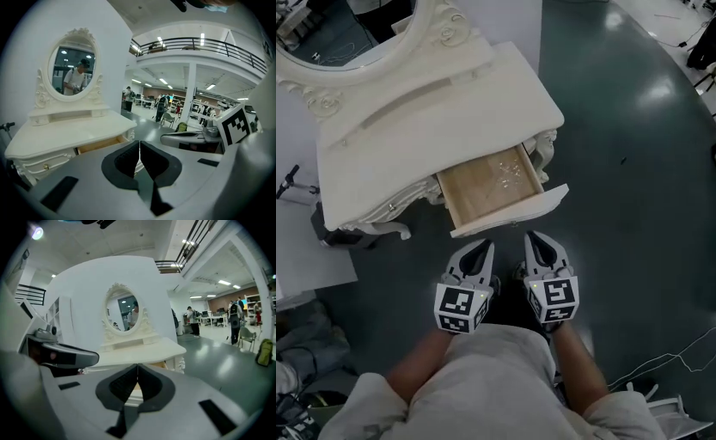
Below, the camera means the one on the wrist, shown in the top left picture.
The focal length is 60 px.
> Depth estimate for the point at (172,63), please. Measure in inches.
71.7 inches
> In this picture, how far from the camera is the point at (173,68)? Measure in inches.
95.7 inches
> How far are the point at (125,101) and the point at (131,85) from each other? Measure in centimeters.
137.2 centimeters
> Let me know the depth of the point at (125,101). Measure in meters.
3.877 meters
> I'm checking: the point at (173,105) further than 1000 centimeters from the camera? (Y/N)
N
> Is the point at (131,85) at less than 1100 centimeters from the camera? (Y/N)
Y
